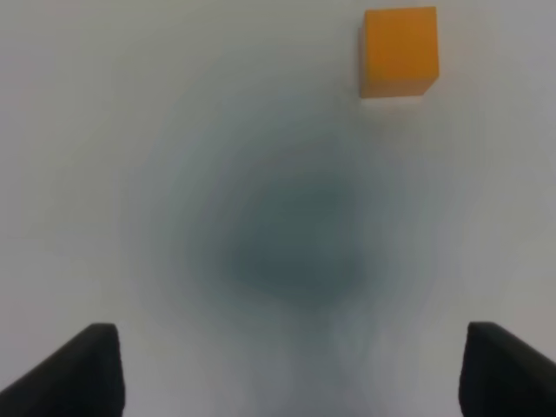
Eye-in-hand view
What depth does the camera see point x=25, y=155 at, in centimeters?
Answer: about 35.5 cm
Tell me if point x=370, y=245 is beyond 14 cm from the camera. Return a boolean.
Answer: true
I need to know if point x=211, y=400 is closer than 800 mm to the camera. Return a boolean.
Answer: true
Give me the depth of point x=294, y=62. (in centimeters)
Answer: about 35.0 cm
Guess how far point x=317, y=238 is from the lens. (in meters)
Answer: about 0.343 m
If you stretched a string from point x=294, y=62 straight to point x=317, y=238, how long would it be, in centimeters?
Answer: about 11.7 cm
